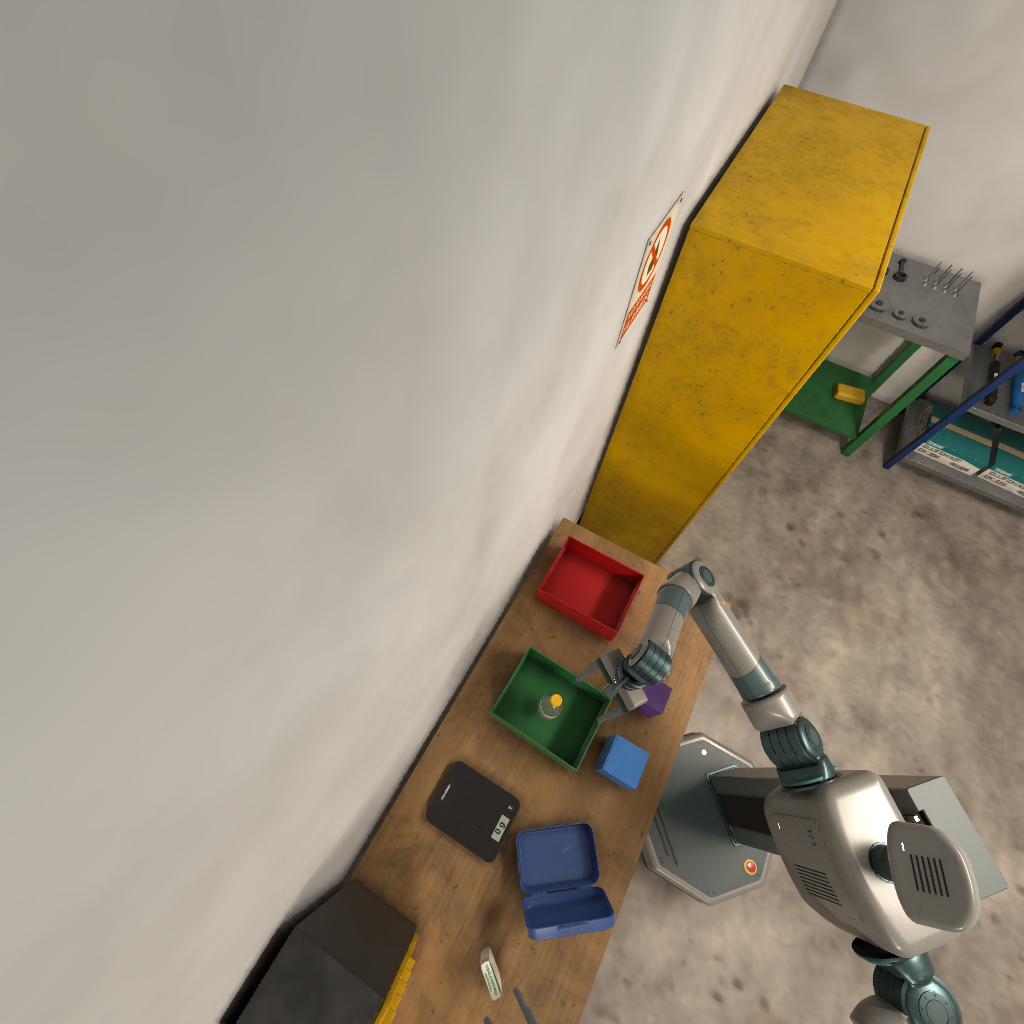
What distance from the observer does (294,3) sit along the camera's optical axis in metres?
0.193

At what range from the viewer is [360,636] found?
583 mm

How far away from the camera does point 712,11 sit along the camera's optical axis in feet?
2.168

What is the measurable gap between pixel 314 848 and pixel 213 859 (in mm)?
439

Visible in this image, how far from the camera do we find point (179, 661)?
31.5 centimetres

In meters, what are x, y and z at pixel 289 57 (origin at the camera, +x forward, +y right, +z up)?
(0.201, -0.091, 0.187)

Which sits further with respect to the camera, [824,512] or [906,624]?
[824,512]

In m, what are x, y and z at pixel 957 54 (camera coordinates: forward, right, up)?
(2.038, 1.854, 1.904)

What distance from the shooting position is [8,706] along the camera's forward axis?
22.5 centimetres

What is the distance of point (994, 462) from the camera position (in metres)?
2.799

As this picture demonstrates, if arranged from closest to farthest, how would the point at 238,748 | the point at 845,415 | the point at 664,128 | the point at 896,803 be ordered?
the point at 238,748 < the point at 664,128 < the point at 896,803 < the point at 845,415

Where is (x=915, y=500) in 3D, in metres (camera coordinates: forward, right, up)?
(2.961, 2.440, 0.070)

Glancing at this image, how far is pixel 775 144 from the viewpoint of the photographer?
142.7 centimetres

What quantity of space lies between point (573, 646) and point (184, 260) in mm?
1527

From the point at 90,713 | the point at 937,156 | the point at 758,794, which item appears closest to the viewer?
the point at 90,713

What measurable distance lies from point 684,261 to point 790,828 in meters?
1.443

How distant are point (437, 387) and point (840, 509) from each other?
317.8 centimetres

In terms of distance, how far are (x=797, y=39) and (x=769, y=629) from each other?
2370 millimetres

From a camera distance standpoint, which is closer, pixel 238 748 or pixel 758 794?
pixel 238 748

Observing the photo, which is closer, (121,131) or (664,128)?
(121,131)

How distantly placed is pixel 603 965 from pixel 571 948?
0.952 m

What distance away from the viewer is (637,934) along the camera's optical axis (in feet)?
6.386

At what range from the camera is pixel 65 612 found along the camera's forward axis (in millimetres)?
228
